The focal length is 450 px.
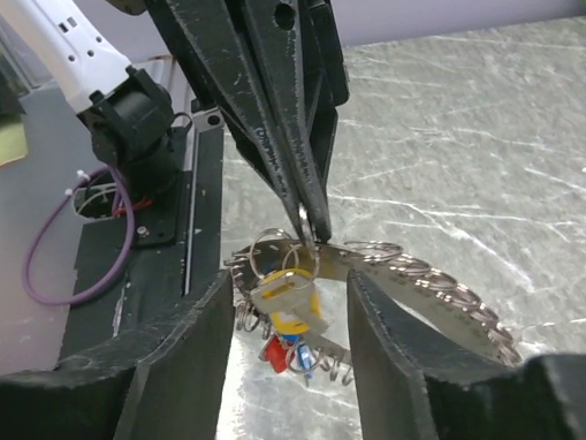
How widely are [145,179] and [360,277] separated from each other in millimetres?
446

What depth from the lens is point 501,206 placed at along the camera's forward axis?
0.499 metres

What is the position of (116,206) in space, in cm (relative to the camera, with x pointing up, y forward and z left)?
(1.6, 54.9, 21.2)

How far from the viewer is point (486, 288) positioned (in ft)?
1.443

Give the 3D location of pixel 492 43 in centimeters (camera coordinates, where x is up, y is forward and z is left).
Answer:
(27.6, 69.6, -31.1)

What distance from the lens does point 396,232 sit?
494 mm

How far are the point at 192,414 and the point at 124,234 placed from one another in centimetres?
46.6

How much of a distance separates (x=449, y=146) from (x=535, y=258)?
180 mm

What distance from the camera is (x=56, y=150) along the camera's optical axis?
64.3 cm

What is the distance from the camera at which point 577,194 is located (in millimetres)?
497

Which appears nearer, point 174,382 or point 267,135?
point 174,382

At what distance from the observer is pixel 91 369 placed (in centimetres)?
7.0

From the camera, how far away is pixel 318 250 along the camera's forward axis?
17.3 cm

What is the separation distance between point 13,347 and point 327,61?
0.437 m

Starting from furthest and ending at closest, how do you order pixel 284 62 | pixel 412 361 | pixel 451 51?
pixel 451 51 > pixel 284 62 > pixel 412 361

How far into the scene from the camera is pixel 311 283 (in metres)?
0.179

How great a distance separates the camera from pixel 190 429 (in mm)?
94

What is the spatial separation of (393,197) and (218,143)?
0.251 m

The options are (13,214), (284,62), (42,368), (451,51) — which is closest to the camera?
(284,62)

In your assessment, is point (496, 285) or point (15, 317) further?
point (15, 317)

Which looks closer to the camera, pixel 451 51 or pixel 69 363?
pixel 69 363

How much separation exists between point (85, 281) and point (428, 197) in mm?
394

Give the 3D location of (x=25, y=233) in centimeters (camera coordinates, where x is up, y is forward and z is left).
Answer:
(-1.6, 55.1, 32.3)
